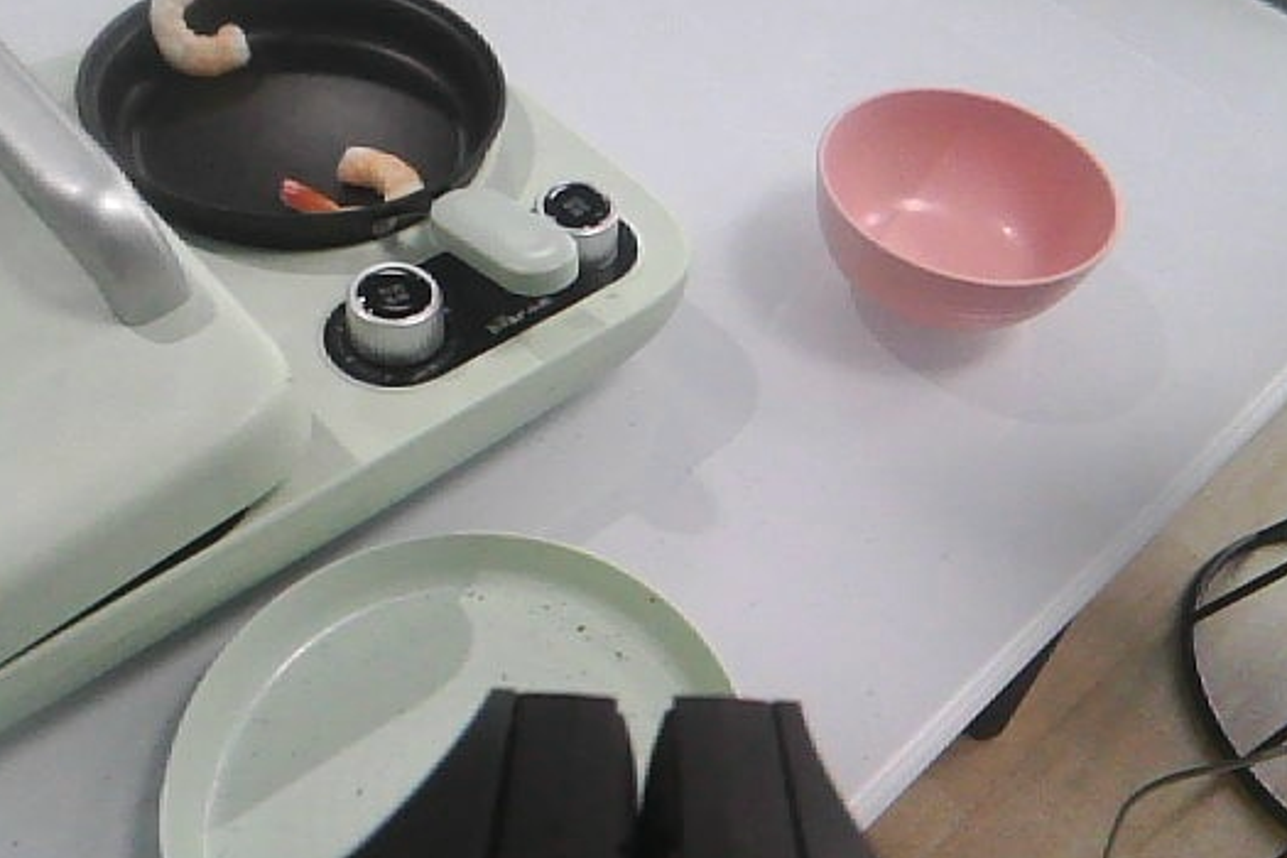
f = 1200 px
- dist the pink bowl @ x=969, y=214 to the shrimp @ x=376, y=170: 28.5 centimeters
- larger camera distance the pink bowl or the shrimp @ x=376, y=170: the pink bowl
- the pink bowl breadth: 13.4 centimeters
